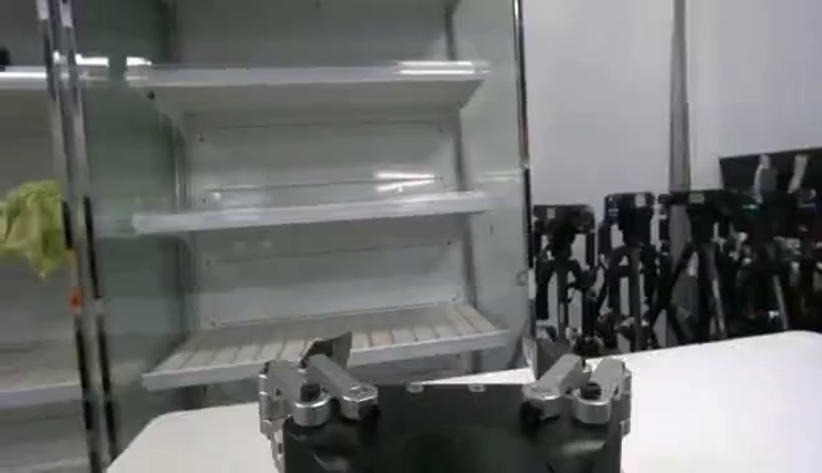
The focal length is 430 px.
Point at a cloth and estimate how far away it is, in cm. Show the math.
Pixel: (32, 238)
Edges: (33, 183), (33, 267)
Apparent size = 267 − 183 = 84 px
Actual size ≈ 19.2 cm
Depth = focal length × actual size / apparent size = 430 × 19.2 / 84 = 98.3 cm
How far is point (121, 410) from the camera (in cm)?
91.7
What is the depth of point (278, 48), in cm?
138.0
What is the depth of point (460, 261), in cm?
147.4
